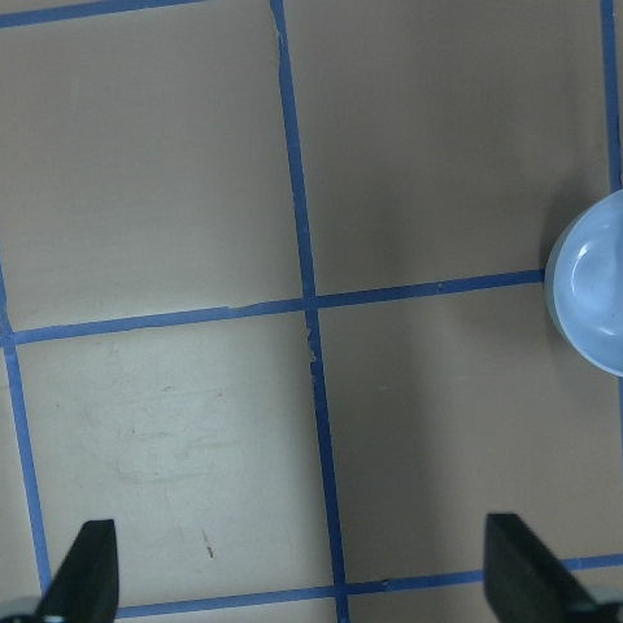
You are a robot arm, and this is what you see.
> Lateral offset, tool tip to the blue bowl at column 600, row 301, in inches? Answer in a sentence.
In the left-right direction, the blue bowl at column 600, row 301 is displaced from the claw by 10.1 in right.
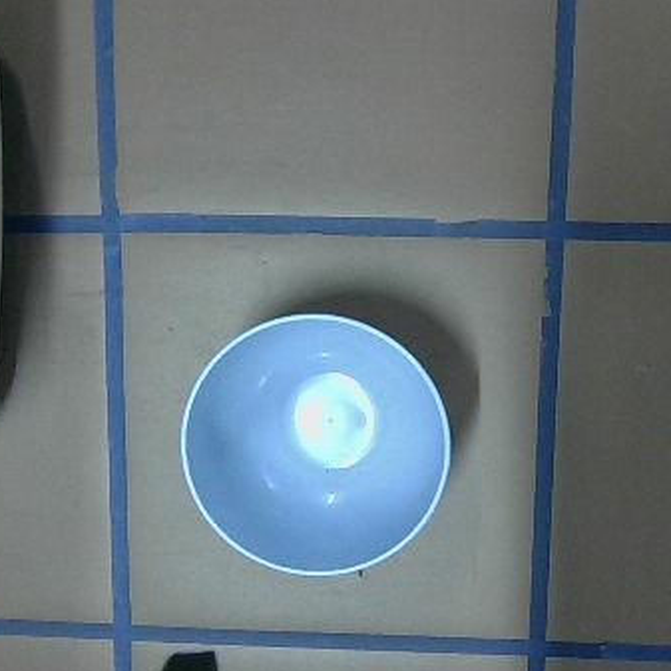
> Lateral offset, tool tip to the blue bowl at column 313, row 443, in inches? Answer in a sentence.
In the left-right direction, the blue bowl at column 313, row 443 is displaced from the claw by 2.9 in left.
